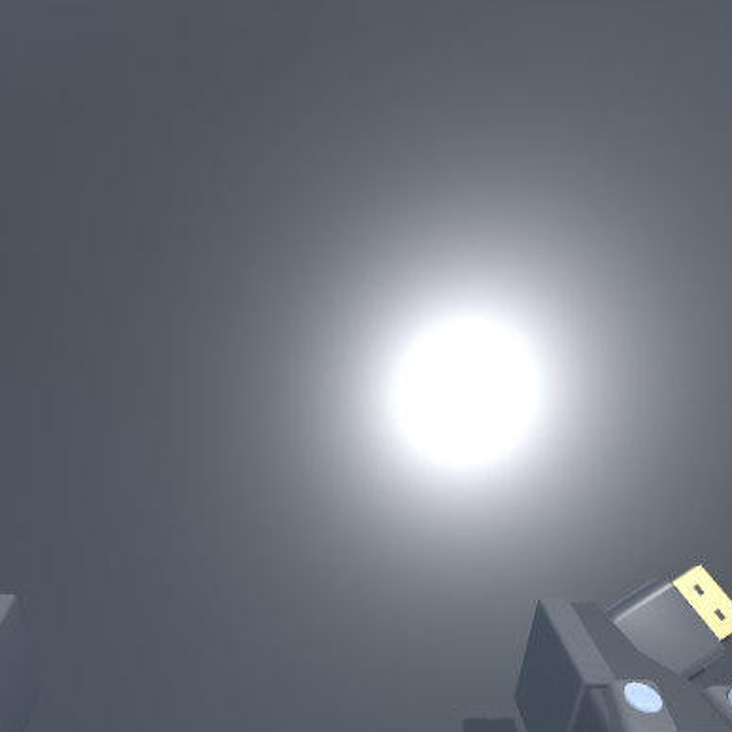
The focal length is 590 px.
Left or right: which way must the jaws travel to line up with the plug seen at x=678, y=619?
right
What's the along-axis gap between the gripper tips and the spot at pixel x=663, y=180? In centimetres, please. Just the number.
11.6
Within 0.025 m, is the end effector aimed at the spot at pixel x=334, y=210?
no
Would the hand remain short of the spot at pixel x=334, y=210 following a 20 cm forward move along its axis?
no
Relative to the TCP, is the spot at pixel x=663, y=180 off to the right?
yes
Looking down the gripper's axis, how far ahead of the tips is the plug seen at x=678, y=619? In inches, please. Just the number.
0.8
